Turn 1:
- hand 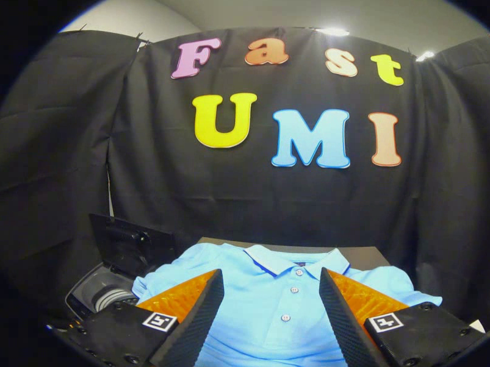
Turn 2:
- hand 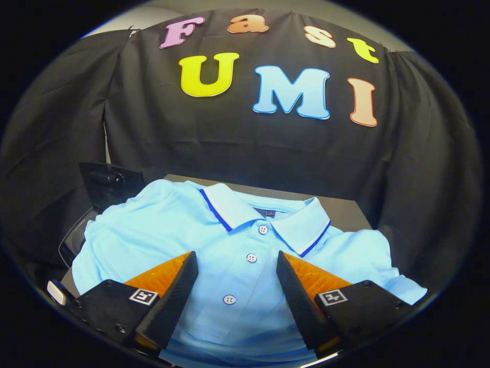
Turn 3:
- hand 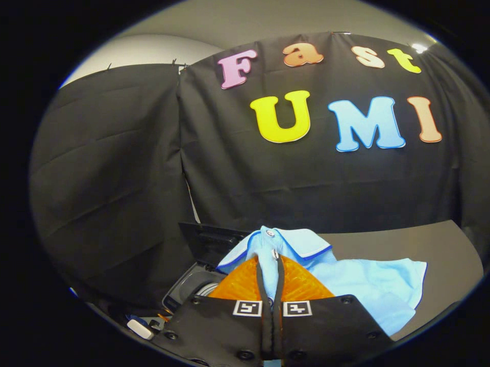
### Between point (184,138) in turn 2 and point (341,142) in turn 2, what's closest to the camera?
point (341,142) in turn 2

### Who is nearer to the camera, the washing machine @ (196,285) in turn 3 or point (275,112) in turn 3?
the washing machine @ (196,285) in turn 3

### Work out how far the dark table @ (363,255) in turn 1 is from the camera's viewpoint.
about 31.4 cm

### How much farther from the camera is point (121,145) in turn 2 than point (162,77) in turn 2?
about 12.2 cm

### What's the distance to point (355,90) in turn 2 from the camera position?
about 53.8 cm

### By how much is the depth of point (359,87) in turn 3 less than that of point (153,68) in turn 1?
35.4 cm

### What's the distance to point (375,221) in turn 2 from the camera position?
about 67.7 cm

